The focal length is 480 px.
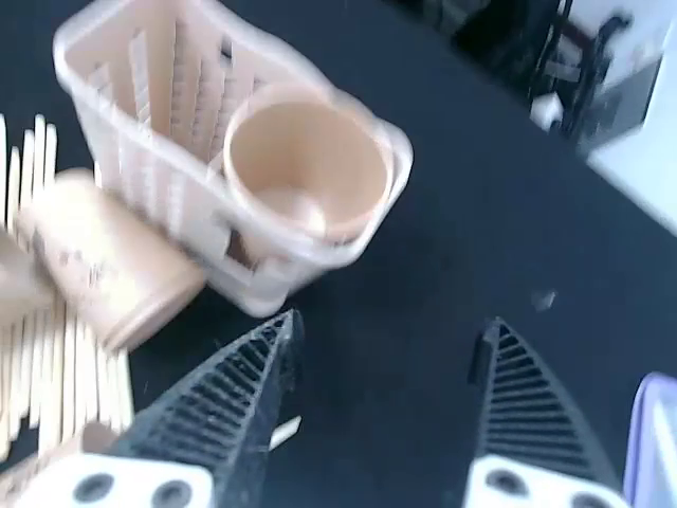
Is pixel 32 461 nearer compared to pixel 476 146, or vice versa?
pixel 32 461

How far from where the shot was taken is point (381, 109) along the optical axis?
41.2 cm

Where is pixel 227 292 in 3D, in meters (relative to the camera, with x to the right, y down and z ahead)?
(-0.074, 0.032, 0.339)

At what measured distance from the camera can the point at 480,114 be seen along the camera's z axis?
447 millimetres

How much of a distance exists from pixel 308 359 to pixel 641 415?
311mm

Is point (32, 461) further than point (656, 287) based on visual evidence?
No

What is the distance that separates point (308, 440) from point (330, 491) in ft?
0.118

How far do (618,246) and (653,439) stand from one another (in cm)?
17.5

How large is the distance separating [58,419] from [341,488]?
0.182 m

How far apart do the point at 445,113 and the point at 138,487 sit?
1.363 ft

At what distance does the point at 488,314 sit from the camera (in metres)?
0.395

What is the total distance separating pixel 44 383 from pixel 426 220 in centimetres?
29.1

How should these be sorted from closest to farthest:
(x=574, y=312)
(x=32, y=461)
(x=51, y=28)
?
(x=32, y=461), (x=51, y=28), (x=574, y=312)

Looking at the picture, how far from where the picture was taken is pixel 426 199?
404mm

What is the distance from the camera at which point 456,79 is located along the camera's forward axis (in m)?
0.448

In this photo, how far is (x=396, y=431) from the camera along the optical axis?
34.5 centimetres

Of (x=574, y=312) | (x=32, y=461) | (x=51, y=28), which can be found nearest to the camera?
(x=32, y=461)

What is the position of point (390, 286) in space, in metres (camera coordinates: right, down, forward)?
(0.045, 0.030, 0.371)

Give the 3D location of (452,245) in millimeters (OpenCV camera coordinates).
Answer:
(100, -2, 400)

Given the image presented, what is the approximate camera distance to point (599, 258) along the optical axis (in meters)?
0.451

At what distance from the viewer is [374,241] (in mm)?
378

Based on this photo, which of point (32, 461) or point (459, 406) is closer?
point (32, 461)

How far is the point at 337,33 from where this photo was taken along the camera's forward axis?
0.418 m
